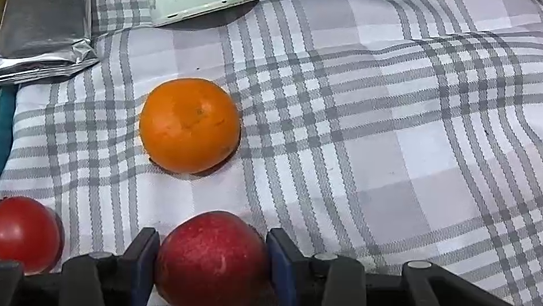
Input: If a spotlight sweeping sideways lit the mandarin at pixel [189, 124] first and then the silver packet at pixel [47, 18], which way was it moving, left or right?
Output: left
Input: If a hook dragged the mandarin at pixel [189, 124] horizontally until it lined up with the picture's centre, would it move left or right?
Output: right
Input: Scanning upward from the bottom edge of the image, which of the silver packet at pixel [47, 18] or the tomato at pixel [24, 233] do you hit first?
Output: the tomato
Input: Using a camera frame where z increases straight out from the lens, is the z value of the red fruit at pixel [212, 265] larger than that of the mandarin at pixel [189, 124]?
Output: no
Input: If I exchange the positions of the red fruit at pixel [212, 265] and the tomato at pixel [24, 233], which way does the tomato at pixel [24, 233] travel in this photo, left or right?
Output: right
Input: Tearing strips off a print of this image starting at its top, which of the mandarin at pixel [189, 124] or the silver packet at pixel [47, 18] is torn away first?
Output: the silver packet
